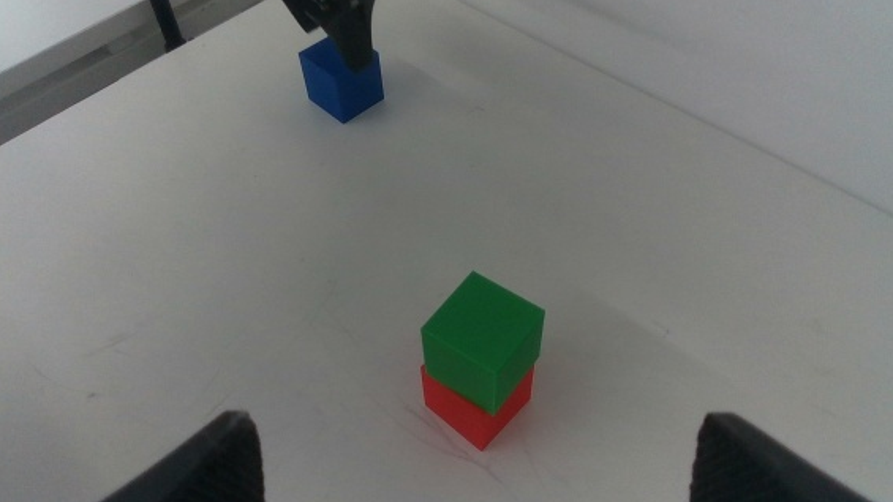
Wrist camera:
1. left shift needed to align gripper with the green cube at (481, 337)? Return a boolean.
False
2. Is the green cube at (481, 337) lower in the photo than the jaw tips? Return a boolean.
False
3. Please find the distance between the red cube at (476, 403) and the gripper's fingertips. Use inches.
About 12.0 inches
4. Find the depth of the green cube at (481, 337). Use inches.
About 15.1 inches
